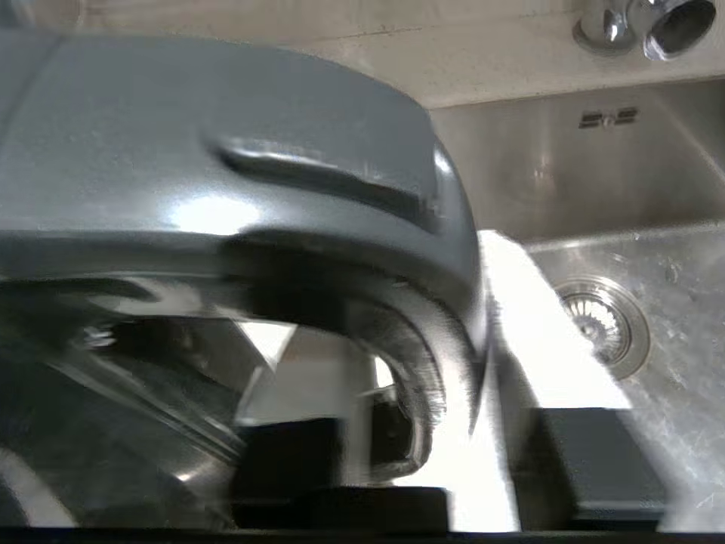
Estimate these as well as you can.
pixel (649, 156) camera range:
17.5 in
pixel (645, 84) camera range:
15.0 in
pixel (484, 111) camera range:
15.0 in
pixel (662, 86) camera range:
15.1 in
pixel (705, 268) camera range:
20.4 in
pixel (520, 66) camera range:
15.2 in
